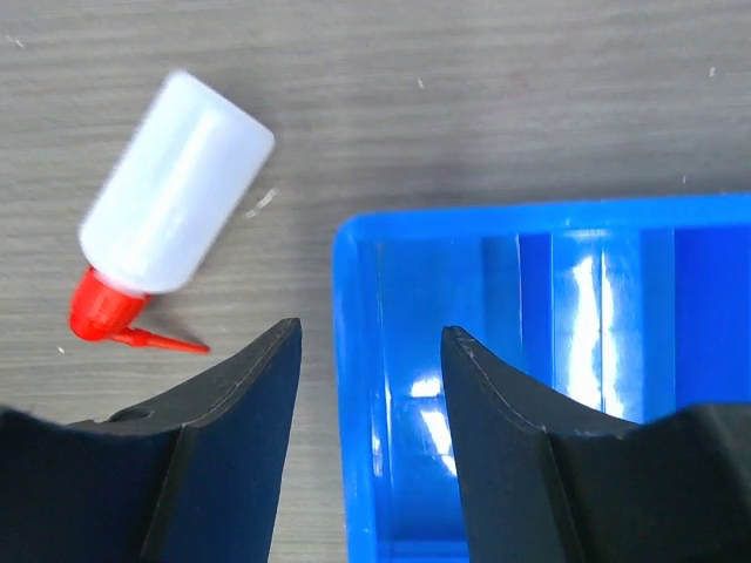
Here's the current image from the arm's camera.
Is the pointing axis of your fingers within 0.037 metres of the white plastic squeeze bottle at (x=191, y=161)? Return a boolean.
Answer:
false
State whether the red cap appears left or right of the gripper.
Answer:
left
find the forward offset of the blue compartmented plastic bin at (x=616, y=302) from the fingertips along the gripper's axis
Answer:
0.072 metres
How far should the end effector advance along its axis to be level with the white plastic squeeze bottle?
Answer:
0.100 metres
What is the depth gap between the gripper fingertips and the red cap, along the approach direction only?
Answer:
0.058 metres
